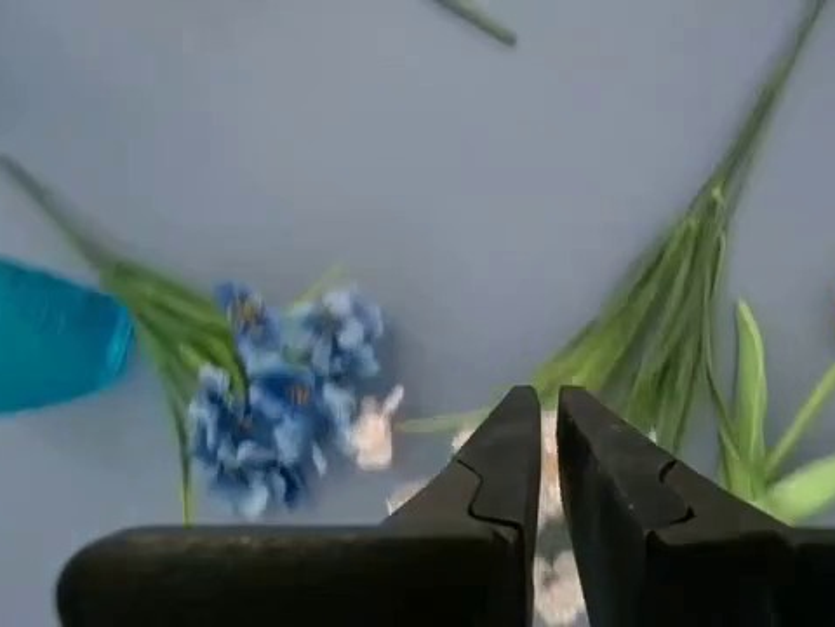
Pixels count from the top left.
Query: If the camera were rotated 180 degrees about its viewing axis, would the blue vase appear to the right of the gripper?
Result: yes
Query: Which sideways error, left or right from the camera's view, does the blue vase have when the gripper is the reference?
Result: left
